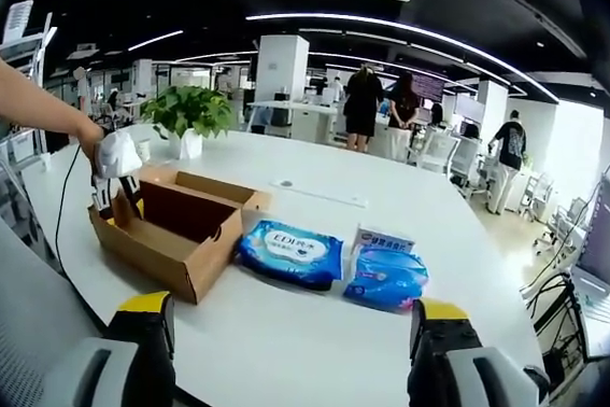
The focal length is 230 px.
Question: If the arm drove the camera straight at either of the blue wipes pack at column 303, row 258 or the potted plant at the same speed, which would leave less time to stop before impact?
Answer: The blue wipes pack.

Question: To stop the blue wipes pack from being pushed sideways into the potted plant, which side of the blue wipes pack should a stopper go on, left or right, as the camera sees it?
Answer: Left.

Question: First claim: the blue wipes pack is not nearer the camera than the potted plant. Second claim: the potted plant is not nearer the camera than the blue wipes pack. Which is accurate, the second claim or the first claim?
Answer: The second claim.

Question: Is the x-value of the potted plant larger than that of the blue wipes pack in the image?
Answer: No.

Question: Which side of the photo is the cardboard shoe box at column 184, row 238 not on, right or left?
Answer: Right.

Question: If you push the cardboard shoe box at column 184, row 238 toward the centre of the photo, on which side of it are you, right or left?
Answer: Left.

